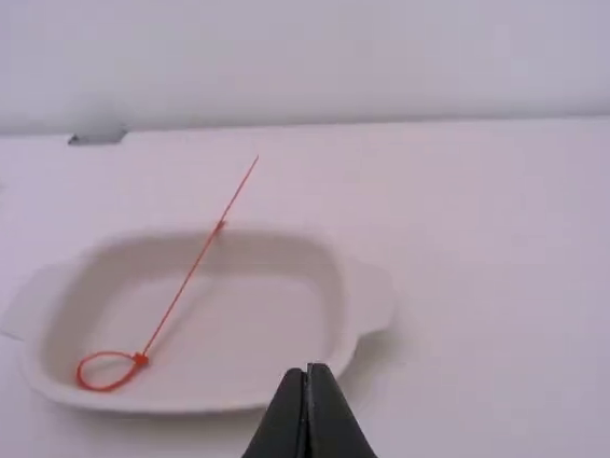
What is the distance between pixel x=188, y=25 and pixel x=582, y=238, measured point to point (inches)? 18.2 inches
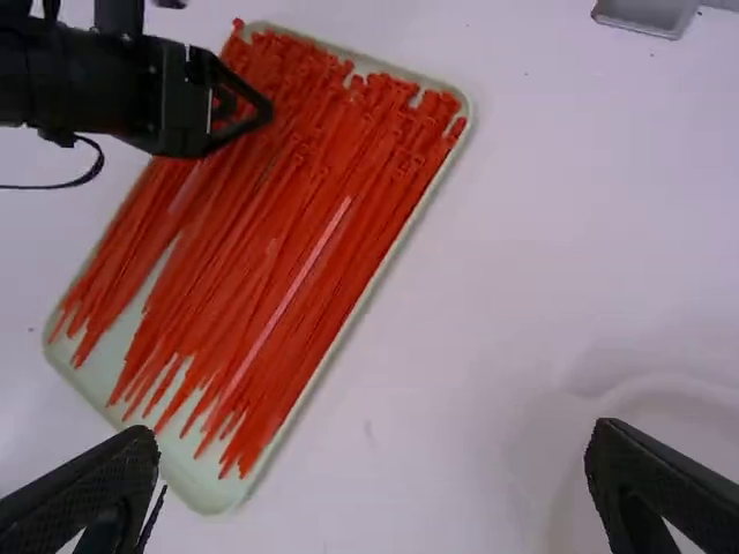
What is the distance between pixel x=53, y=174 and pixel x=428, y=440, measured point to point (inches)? 18.7 inches
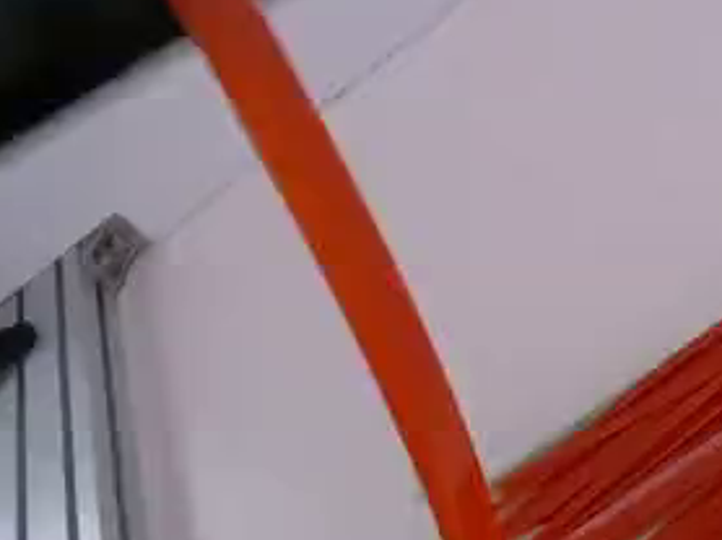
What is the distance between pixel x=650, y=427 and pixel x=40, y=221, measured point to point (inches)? 20.2 inches
